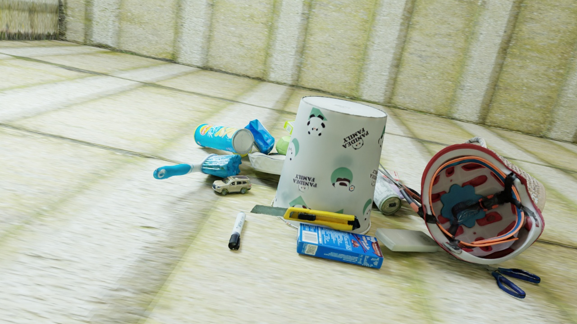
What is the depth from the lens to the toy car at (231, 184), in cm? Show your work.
Edges: (212, 187), (251, 184)
Actual size parallel to the image plane: about 9.1 cm
Size in the image = sqrt((251 - 212)^2 + (187 - 184)^2) = 39 px
Focal length: about 410 px
Depth = focal length * actual size / size in the image = 410 * 9.1 / 39 = 95.7 cm
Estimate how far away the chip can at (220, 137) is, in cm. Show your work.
Edges: (194, 131), (253, 143)
Actual size parallel to the image plane: about 16.9 cm
Size in the image = sqrt((253 - 194)^2 + (143 - 131)^2) = 60 px
Depth = focal length * actual size / size in the image = 410 * 16.9 / 60 = 115.5 cm
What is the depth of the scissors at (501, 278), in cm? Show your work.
Edges: (472, 263), (540, 281)
Actual size parallel to the image plane: about 13.8 cm
Size in the image = sqrt((540 - 472)^2 + (281 - 263)^2) = 70 px
Depth = focal length * actual size / size in the image = 410 * 13.8 / 70 = 80.8 cm
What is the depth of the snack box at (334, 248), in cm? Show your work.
Edges: (297, 237), (382, 254)
Actual size parallel to the image plane: about 16.4 cm
Size in the image = sqrt((382 - 297)^2 + (254 - 237)^2) = 87 px
Depth = focal length * actual size / size in the image = 410 * 16.4 / 87 = 77.3 cm
